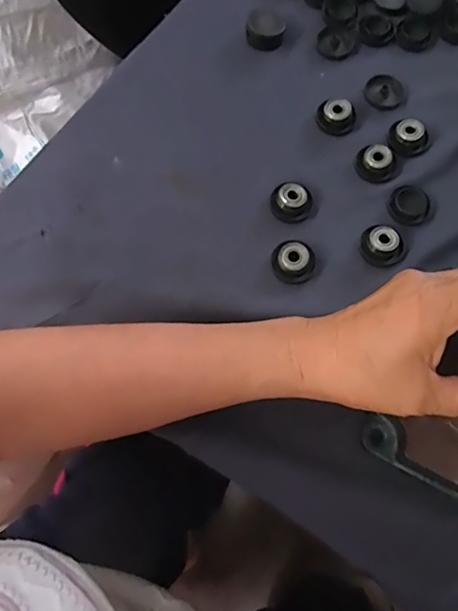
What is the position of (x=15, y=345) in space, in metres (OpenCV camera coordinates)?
(-0.121, 0.023, 0.303)

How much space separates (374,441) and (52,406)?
19.7 centimetres

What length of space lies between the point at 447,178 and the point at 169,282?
9.15 inches

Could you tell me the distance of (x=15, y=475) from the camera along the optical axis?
2.325ft

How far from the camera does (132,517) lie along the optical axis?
420 mm

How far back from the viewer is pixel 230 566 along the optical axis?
0.72 meters

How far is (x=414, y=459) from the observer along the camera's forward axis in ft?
0.97

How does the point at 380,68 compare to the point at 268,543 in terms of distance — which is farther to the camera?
the point at 268,543

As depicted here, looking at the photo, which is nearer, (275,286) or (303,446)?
(303,446)

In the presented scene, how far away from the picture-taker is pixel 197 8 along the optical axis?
1.525ft

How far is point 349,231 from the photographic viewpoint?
15.11 inches

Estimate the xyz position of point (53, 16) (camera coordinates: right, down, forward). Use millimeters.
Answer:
(-237, -393, 718)

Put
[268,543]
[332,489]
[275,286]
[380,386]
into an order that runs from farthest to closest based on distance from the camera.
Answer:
1. [268,543]
2. [275,286]
3. [332,489]
4. [380,386]

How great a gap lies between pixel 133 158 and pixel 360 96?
0.648ft

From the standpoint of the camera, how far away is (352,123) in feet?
1.36

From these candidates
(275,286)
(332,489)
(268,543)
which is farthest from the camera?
(268,543)

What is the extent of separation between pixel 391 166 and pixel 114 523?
1.180ft

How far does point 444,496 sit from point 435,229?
0.626ft

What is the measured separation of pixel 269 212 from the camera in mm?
392

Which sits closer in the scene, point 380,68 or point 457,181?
point 457,181

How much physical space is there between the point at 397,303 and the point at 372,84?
25.3cm

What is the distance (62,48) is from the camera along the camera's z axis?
2.449 feet

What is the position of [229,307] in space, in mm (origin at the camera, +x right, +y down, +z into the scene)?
(1, 1, 361)
